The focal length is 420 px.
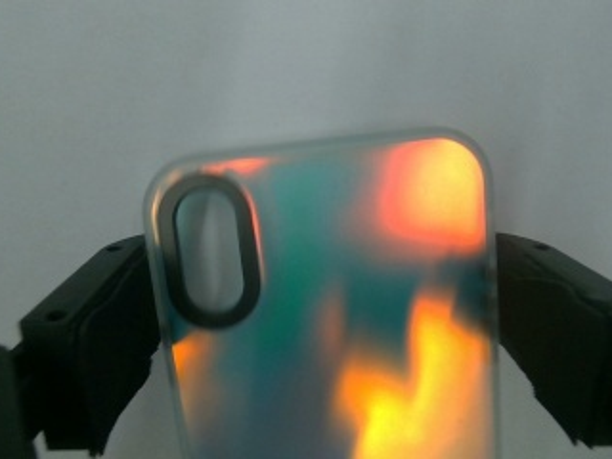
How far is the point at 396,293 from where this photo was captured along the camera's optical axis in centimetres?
8.3

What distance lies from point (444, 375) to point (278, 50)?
79 millimetres

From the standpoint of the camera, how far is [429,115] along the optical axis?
0.320 ft

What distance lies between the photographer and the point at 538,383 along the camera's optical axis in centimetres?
7.3

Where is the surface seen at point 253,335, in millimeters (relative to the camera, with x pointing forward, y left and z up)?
(82, 11, -21)

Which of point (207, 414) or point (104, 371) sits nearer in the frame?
point (104, 371)

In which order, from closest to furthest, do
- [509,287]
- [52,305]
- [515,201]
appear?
[52,305] < [509,287] < [515,201]

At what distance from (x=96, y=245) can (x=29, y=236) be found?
0.02 metres

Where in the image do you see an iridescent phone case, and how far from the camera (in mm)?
[341,316], 83 mm

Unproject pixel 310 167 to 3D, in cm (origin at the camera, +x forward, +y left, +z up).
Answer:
(7.9, -0.1, 1.2)

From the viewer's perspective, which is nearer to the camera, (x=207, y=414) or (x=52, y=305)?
(x=52, y=305)

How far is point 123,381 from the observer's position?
6.8 centimetres

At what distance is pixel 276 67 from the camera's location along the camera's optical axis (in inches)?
3.70

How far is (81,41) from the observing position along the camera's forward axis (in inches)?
3.56

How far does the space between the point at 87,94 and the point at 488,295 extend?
0.319ft

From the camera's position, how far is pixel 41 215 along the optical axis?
0.315 feet

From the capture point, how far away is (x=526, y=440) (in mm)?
112

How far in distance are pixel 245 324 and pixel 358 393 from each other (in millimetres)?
27
